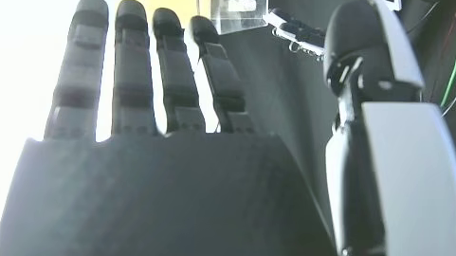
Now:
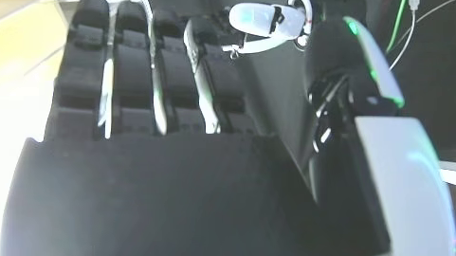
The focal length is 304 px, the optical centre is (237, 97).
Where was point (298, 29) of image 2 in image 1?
hidden
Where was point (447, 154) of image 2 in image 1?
out of view
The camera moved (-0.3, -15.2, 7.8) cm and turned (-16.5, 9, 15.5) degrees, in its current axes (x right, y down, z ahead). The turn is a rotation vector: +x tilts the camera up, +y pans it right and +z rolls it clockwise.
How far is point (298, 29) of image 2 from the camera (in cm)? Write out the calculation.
Match in image 1: hidden, so can't triangulate
Depth ≈ 41.0 cm
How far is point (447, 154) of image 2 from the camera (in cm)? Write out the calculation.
Match in image 1: out of view, so can't triangulate
Depth ≈ 47.4 cm
